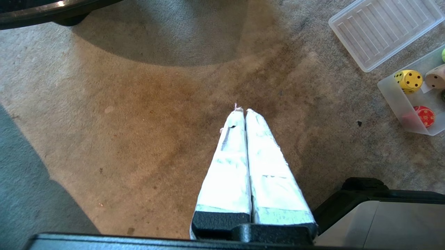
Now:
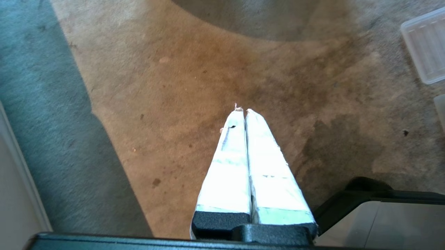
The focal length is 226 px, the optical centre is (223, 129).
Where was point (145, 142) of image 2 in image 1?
[110, 195]
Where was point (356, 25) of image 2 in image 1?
[287, 30]
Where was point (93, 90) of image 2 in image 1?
[47, 156]
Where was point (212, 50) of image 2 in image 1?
[154, 89]
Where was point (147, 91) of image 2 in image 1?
[99, 144]
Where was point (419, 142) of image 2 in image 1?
[374, 129]
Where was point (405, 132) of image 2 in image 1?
[358, 122]
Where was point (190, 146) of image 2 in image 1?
[155, 187]
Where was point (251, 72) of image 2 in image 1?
[196, 101]
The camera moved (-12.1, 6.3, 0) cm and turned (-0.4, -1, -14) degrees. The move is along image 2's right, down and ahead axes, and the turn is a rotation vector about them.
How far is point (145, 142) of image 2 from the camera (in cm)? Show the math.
Match in image 1: (110, 195)
Lens distortion: small
With the camera's turn undone = (110, 195) rotated by (0.4, 1, 14) degrees = (103, 164)
Disparity in x = 103 - 145 = -42 px
Pixels from centre = 103 - 223 = -120 px
Depth = (focal length * move right - pixels from centre * move ahead) / disparity = (226 * (-12.1) - (-120) * 0) / (-42) = (-2734.6 - 0) / (-42) = -2734.6 / (-42) = 65.1 cm
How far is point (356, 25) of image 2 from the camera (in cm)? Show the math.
Match in image 1: (287, 30)
Lens distortion: small
With the camera's turn undone = (287, 30) rotated by (0.4, 1, 14) degrees = (314, 47)
Disparity in x = 314 - 356 = -42 px
Pixels from centre = 314 - 223 = 91 px
Depth = (focal length * move right - pixels from centre * move ahead) / disparity = (226 * (-12.1) - 91 * 0) / (-42) = (-2734.6 - 0) / (-42) = -2734.6 / (-42) = 65.1 cm
